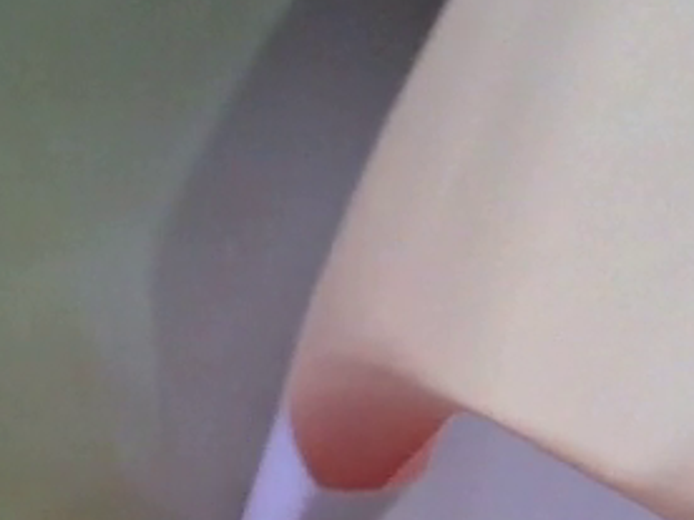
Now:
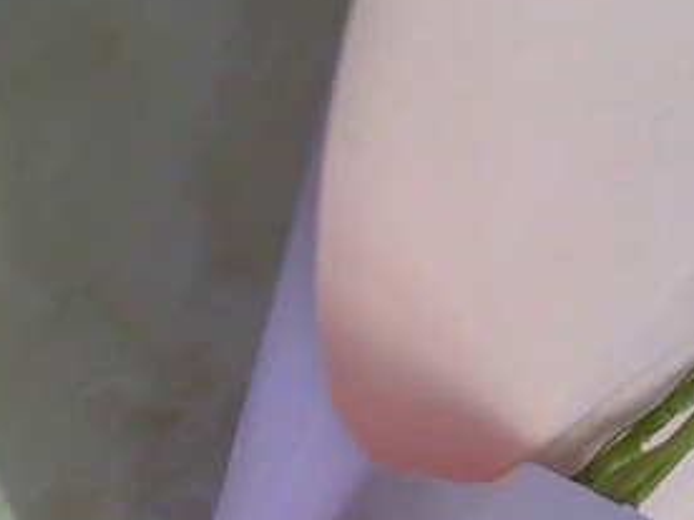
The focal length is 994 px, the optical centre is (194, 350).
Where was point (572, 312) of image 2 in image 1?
out of view
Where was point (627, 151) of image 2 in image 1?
out of view
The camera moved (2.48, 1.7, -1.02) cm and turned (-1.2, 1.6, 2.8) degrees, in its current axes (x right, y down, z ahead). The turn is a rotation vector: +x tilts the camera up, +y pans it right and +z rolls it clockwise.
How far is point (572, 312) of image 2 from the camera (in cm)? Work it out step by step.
Match in image 1: out of view, so can't triangulate
Estimated depth ≈ 17.4 cm
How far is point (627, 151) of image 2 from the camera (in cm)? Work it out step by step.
Match in image 1: out of view, so can't triangulate
Estimated depth ≈ 14.2 cm
